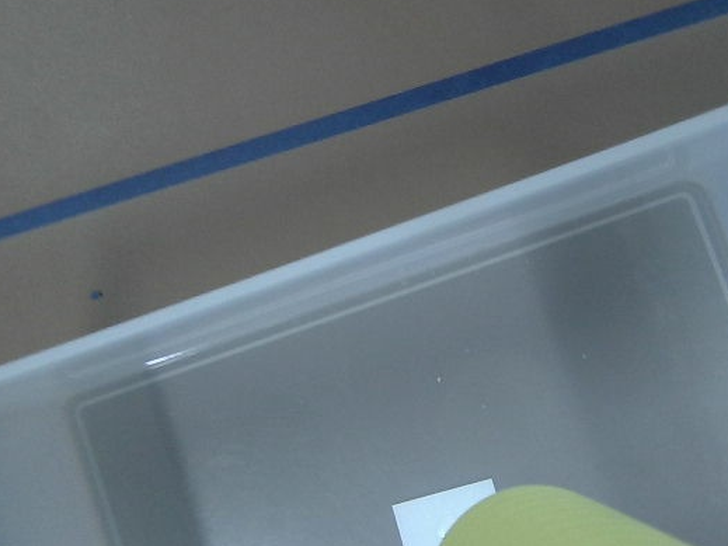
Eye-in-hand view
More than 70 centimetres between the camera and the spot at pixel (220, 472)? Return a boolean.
false
